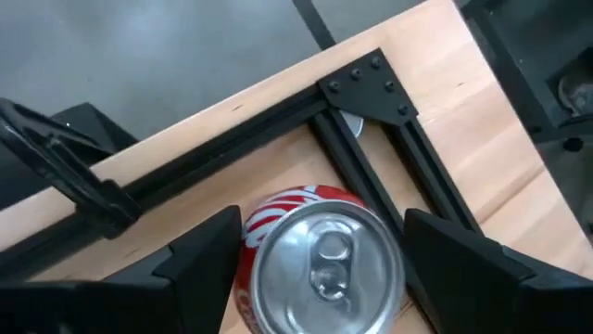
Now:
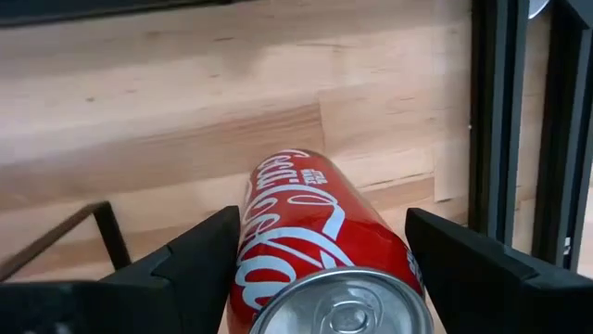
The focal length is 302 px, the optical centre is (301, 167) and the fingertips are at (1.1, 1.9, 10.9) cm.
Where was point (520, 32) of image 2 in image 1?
[353, 145]
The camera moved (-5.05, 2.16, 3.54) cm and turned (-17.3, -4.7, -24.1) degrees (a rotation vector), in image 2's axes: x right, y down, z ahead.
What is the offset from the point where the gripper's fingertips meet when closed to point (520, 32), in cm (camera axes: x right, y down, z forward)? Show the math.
Match in image 1: (353, 145)
Lens distortion: small
With the camera's turn undone = (353, 145) rotated by (17.3, 4.7, 24.1) degrees = (407, 81)
Disparity in x = 407 - 520 = -113 px
Pixels from centre = 407 - 301 = 106 px
Depth = (focal length * move right - pixels from centre * move ahead) / disparity = (302 * (-5.05) - 106 * 3.54) / (-113) = (-1525.1 - 375.24) / (-113) = -1900.34 / (-113) = 16.8 cm
Right of the camera = (x - centre x) * depth / focal length = (520 - 301) * 16.8 / 302 = 12.2 cm
Down from the camera = (y - centre y) * depth / focal length = (32 - 167) * 16.8 / 302 = -7.5 cm
From the fingertips = (right, down, depth) - fingertips = (12.2, -7.5, 16.8) - (1.1, 1.9, 10.9) = (11.1, -9.4, 5.9) cm
Is that point where the fingertips would close? no
